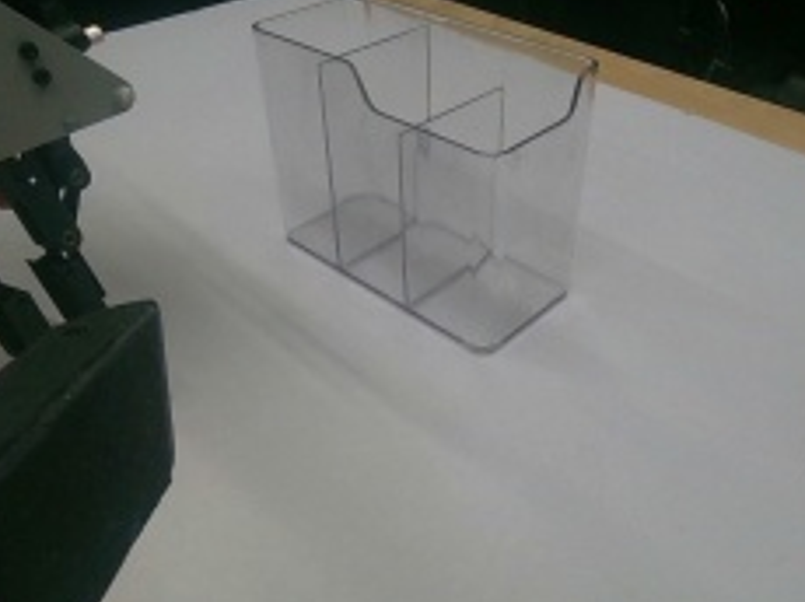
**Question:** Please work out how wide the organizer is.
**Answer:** 5.1 in

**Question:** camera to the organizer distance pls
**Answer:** 11.4 in

